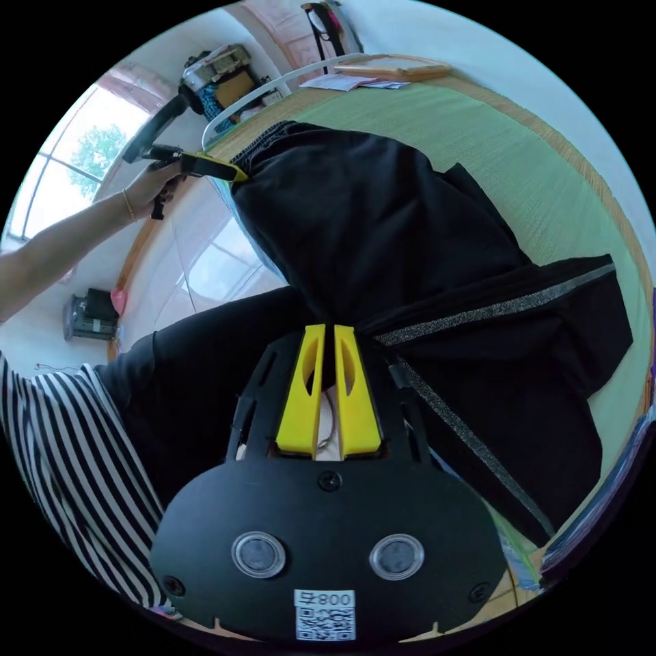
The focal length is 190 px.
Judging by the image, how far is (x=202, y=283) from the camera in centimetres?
146.8

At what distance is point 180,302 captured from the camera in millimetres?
1560

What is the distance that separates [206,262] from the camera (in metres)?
1.488

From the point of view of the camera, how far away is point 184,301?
60.46 inches

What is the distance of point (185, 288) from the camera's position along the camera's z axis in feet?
5.091

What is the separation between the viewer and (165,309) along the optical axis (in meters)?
1.649
